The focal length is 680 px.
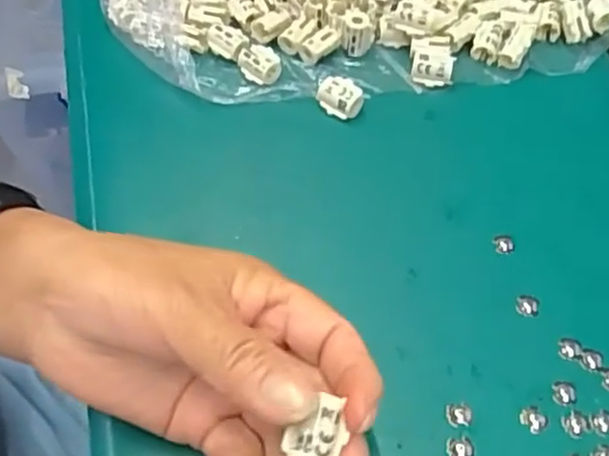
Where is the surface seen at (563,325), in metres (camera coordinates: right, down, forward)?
(0.112, 0.042, 0.295)

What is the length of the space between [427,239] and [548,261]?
0.055 m

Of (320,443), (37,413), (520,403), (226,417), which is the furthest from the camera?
(37,413)

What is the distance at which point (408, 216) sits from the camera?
32.7 centimetres

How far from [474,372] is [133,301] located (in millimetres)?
144

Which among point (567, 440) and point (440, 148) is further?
point (440, 148)

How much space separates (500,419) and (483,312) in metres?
0.048

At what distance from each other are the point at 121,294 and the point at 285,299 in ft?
0.188

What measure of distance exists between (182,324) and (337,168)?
15.5 centimetres

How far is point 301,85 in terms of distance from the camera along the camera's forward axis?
0.375 m

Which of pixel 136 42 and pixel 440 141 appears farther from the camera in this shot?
pixel 136 42

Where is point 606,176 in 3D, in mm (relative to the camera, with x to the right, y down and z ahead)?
(151, -26, 340)

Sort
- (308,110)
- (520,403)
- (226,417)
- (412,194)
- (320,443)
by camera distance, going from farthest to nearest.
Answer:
(308,110), (412,194), (520,403), (226,417), (320,443)

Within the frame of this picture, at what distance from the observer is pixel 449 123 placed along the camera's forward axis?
14.24 inches

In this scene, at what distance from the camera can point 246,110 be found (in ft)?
1.205

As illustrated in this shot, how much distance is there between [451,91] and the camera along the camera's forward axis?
375mm

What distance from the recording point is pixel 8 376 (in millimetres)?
441

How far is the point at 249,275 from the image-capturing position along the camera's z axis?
248 mm

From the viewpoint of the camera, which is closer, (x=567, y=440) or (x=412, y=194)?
(x=567, y=440)

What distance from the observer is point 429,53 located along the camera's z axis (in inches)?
14.75

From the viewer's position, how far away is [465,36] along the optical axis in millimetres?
383

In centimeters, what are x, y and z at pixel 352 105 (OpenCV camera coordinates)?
(2.5, -6.5, 35.8)

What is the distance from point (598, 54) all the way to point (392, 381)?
229 mm
